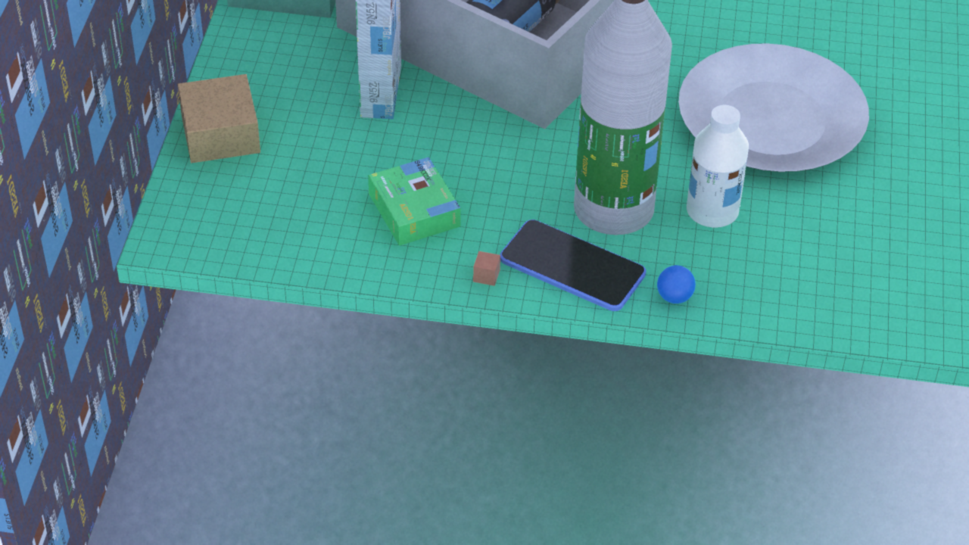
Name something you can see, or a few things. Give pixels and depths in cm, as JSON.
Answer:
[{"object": "box", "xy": [219, 118], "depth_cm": 221.6}, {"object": "phone", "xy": [573, 265], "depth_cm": 212.6}]

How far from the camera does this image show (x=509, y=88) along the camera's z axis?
227.4 cm

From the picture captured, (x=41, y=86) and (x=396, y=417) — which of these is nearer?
(x=41, y=86)

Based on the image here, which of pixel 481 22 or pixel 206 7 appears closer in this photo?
pixel 481 22

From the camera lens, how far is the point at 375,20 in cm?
218.3

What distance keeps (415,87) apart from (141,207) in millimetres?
356

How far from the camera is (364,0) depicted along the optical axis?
7.099 ft

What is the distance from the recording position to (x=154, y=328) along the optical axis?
121.46 inches

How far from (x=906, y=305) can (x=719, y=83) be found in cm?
37.6

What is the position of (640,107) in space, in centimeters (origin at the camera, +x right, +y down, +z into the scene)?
(15.8, -16.7, 203.6)

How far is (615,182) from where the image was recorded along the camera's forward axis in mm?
2112

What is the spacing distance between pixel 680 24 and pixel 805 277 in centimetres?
42.6

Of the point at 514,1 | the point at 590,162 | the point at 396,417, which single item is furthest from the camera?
the point at 396,417

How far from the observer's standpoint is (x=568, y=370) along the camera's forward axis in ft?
10.130

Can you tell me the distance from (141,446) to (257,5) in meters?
0.839

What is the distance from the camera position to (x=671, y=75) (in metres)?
2.348

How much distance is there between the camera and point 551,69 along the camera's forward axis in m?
2.224

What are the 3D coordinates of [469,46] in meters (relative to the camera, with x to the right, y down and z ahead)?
(-0.017, -0.255, 2.272)
